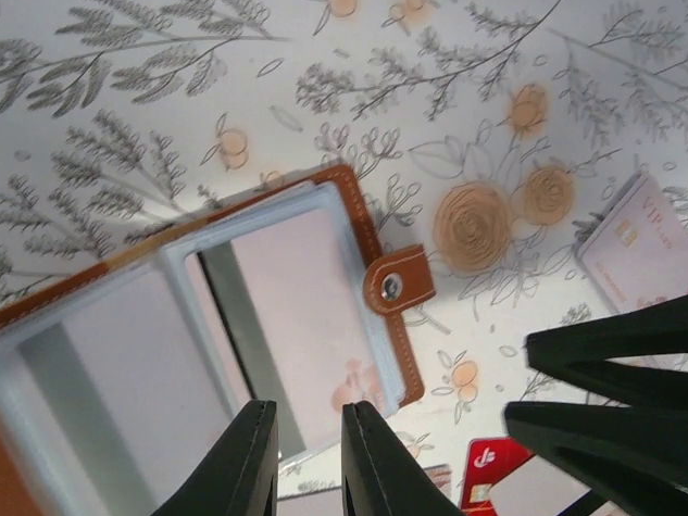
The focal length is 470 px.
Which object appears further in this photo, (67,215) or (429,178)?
(429,178)

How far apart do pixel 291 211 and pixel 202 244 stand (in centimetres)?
3.5

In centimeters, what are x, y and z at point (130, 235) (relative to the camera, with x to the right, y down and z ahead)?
(-7.4, -0.8, 15.7)

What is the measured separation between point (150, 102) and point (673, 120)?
239 mm

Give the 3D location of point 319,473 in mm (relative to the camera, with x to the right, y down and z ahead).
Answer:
(-11, 90, 197)

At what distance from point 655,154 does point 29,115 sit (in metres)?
0.268

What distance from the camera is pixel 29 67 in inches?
5.48

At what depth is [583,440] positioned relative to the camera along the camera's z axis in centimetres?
13.4

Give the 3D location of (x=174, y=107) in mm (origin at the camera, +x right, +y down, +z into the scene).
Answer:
(-58, -52, 157)

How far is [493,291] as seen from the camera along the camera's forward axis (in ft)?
0.707

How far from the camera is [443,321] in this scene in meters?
0.208

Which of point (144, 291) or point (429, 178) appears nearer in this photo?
point (144, 291)

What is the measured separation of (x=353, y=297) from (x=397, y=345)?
0.093ft

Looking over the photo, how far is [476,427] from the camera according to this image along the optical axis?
0.732 feet

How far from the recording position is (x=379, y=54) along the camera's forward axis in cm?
18.1

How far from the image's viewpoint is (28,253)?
0.480ft

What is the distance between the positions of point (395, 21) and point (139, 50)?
0.312ft

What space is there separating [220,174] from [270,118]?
1.07 inches

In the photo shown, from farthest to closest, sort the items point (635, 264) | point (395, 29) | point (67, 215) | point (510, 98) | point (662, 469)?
point (635, 264), point (510, 98), point (395, 29), point (67, 215), point (662, 469)

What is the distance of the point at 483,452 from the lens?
0.226 meters

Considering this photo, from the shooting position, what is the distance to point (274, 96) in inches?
6.63

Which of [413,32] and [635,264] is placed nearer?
[413,32]

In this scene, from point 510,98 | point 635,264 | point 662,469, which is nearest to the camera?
point 662,469
